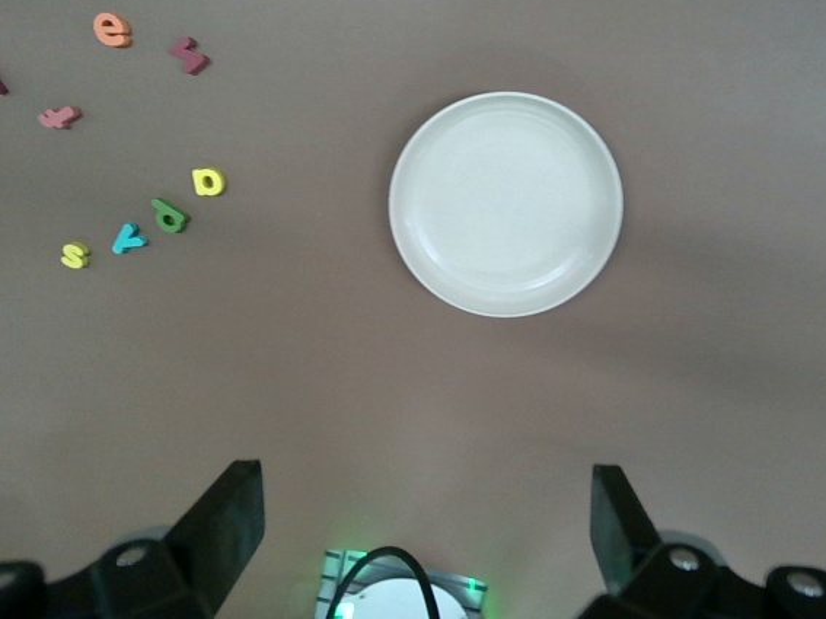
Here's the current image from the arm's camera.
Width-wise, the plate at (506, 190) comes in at 19.9 centimetres.
